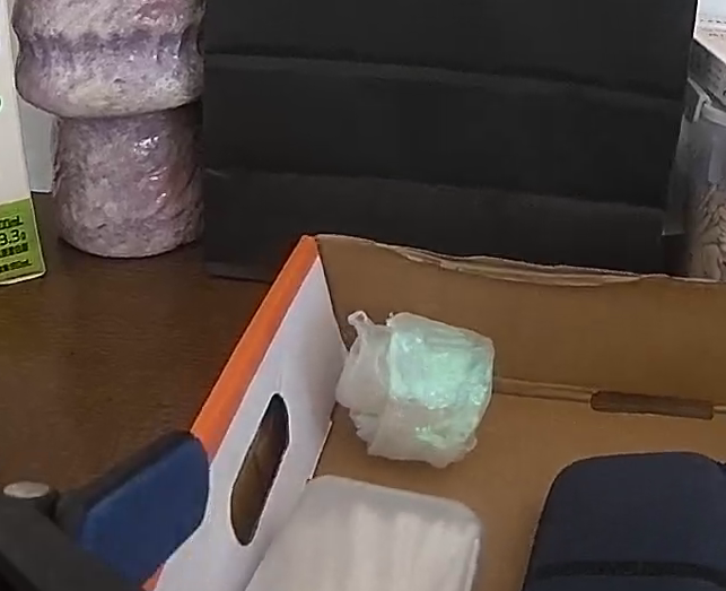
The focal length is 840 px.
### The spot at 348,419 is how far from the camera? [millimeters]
approx. 371 millimeters

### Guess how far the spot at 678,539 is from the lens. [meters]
approx. 0.254 meters

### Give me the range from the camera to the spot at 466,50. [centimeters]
approx. 41.5 centimeters

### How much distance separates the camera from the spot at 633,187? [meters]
approx. 0.431 meters

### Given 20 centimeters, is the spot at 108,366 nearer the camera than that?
no

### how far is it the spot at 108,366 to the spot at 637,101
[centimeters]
approx. 29.9 centimeters

